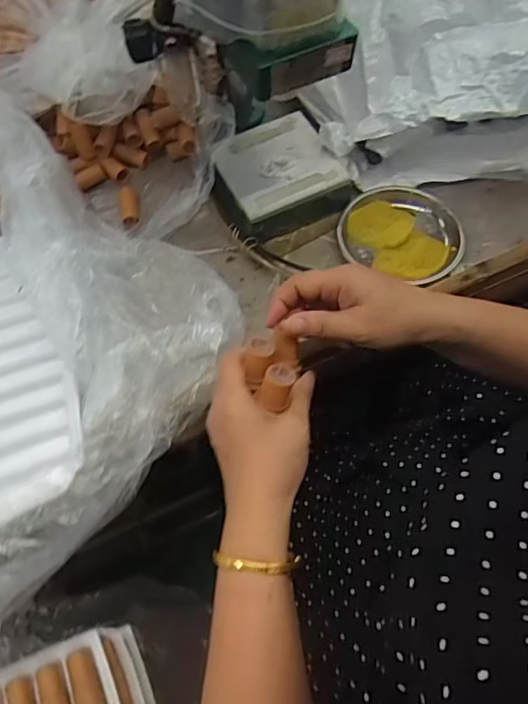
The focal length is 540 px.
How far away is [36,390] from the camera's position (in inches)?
19.54

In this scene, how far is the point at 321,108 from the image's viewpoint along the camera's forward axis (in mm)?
636

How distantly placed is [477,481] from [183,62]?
439mm

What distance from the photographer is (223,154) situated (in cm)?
59.2

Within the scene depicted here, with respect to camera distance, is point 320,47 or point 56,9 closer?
point 320,47

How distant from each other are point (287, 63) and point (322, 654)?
433 millimetres

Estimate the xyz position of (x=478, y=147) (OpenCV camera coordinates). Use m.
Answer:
(0.247, -0.237, 0.618)

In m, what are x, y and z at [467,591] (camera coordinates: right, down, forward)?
(0.069, 0.081, 0.192)

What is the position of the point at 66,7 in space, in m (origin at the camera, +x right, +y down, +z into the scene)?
(-0.220, -0.385, 0.566)

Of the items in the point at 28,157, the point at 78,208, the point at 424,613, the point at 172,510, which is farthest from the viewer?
the point at 172,510

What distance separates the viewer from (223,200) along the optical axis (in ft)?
1.940

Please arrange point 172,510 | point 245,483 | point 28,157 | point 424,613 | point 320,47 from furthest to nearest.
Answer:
point 172,510
point 28,157
point 320,47
point 245,483
point 424,613

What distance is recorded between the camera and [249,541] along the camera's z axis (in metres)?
0.346

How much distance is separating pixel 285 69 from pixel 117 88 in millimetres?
230

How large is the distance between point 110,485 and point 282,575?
157mm

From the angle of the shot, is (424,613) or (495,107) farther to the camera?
(495,107)

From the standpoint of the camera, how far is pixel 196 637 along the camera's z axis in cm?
67.7

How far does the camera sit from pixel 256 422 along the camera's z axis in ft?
1.214

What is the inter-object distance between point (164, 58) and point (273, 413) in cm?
34.4

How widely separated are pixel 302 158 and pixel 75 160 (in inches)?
11.04

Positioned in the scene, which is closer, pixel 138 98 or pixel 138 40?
pixel 138 40

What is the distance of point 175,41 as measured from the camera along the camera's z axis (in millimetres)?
460

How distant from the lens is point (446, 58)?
1.795 ft
